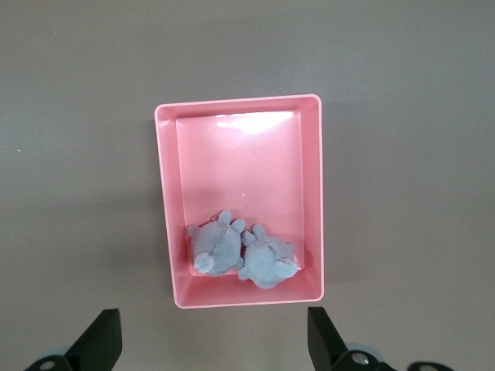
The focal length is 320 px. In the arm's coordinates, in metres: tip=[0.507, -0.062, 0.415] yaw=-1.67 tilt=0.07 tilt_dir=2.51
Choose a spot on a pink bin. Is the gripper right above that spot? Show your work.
Pink bin: pixel (245, 157)
Where the gripper would land: (234, 190)
Gap right in the picture ≈ 0.018 m
Gap up in the picture ≈ 0.060 m
Picture right, in the arm's axes = (cos(yaw), sin(yaw)) = (cos(-1.67), sin(-1.67)) = (-0.099, -0.995)
Picture up, in the arm's axes = (-sin(yaw), cos(yaw)) = (0.995, -0.099)
Move = gap right × picture right + gap up × picture up = 0.018 × (-0.099, -0.995) + 0.060 × (0.995, -0.099) = (0.058, -0.024) m
New position = tip + move = (0.507, -0.062) + (0.058, -0.024) = (0.565, -0.086) m
Length of the move = √(0.058² + (-0.024)²) = 0.063 m
Lined up (within 0.02 m)? 0.063 ≥ 0.02, so no
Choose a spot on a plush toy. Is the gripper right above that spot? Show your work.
Plush toy: pixel (215, 241)
Where the gripper would land: (234, 190)
Gap right in the picture ≈ -0.032 m
Gap up in the picture ≈ -0.076 m
Picture right, in the arm's axes = (cos(yaw), sin(yaw)) = (cos(-1.67), sin(-1.67)) = (-0.099, -0.995)
Picture up, in the arm's axes = (-sin(yaw), cos(yaw)) = (0.995, -0.099)
Move = gap right × picture right + gap up × picture up = -0.032 × (-0.099, -0.995) + (-0.076) × (0.995, -0.099) = (-0.072, 0.039) m
New position = tip + move = (0.507, -0.062) + (-0.072, 0.039) = (0.435, -0.023) m
Length of the move = √((-0.072)² + 0.039²) = 0.082 m
Lined up (within 0.02 m)? 0.082 ≥ 0.02, so no
